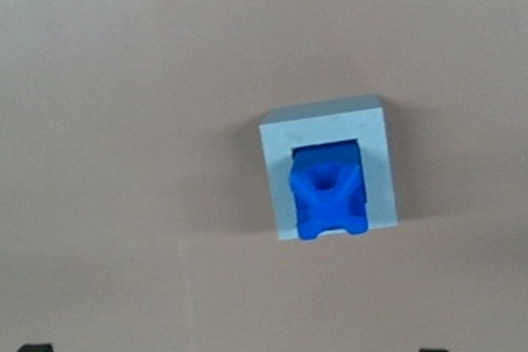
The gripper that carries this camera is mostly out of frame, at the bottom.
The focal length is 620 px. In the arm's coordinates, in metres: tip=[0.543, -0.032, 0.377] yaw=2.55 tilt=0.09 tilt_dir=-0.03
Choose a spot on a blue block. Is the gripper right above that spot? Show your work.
Blue block: pixel (327, 178)
Spot straight below the gripper: (305, 135)
Error right in the image ≈ 0.017 m
Error up in the image ≈ -0.020 m
Image right, in the arm's axes = (cos(yaw), sin(yaw)) = (cos(2.55), sin(2.55)) = (-0.830, 0.558)
Image up, in the arm's axes = (-sin(yaw), cos(yaw)) = (-0.558, -0.830)
Move = error right * image right + error up * image up = 0.017 * (-0.830, 0.558) + (-0.020) * (-0.558, -0.830) = (-0.003, 0.026) m
Goal = tip + move = (0.543, -0.032) + (-0.003, 0.026) = (0.540, -0.006) m
Length of the move = sqrt((-0.003)^2 + 0.026^2) = 0.026 m
Lined up (within 0.02 m)? 0.026 >= 0.02, so no
